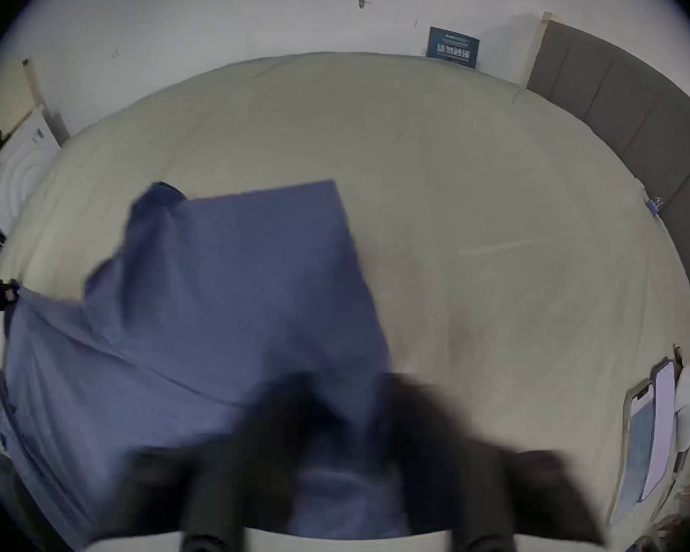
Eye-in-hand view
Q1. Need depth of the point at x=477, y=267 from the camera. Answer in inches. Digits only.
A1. 5.6

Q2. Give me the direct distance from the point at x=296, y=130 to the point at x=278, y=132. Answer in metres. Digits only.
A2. 0.022

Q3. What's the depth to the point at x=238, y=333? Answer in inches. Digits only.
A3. 6.7

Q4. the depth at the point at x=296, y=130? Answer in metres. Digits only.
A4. 0.245

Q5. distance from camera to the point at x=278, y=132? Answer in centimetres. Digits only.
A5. 24.6

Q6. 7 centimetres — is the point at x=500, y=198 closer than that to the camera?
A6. no

